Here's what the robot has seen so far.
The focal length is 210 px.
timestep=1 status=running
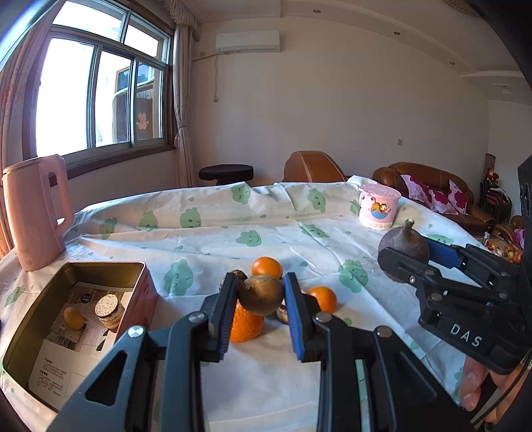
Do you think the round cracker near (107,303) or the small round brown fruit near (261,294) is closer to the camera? The small round brown fruit.
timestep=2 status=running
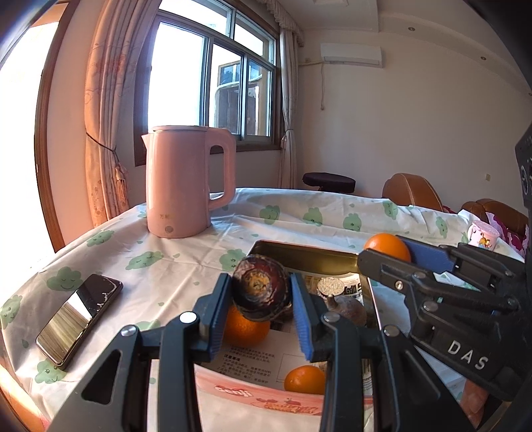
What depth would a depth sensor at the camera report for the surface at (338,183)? 1.96 m.
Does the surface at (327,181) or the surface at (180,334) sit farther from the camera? The surface at (327,181).
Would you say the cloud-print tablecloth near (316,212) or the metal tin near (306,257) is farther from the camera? The cloud-print tablecloth.
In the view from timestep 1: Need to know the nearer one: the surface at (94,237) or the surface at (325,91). The surface at (94,237).
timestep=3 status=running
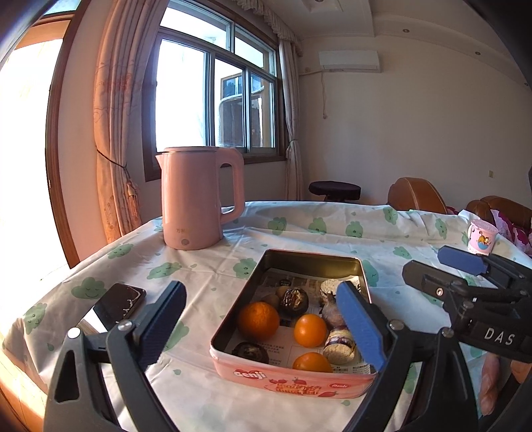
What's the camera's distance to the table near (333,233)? 0.46 m.
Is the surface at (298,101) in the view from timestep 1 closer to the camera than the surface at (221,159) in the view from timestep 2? No.
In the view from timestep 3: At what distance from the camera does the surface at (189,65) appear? 1.08 m.
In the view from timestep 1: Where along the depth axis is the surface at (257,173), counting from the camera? 2.50 m.
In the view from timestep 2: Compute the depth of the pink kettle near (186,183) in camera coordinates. 0.35 m.
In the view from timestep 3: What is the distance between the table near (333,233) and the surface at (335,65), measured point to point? 2.59 m.
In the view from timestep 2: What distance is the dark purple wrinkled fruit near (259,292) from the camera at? 0.11 m.
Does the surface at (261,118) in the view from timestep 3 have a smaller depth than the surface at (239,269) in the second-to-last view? No.
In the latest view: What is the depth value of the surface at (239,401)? 0.13 m.
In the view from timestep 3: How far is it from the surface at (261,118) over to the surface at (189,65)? 1.13 m.
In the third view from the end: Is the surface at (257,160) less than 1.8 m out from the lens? No.
